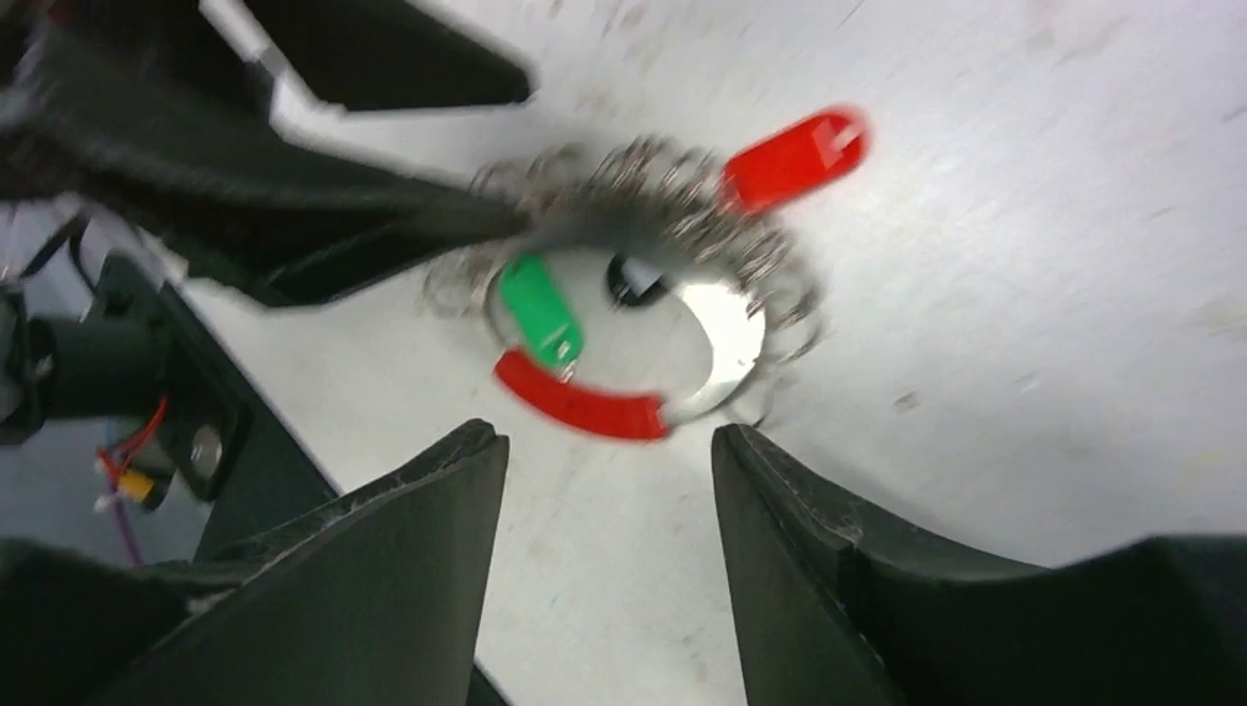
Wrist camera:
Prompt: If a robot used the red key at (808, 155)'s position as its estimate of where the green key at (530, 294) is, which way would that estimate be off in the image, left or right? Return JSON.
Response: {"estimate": "right"}

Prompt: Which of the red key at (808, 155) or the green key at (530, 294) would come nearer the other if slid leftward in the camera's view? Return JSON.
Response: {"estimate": "the red key"}

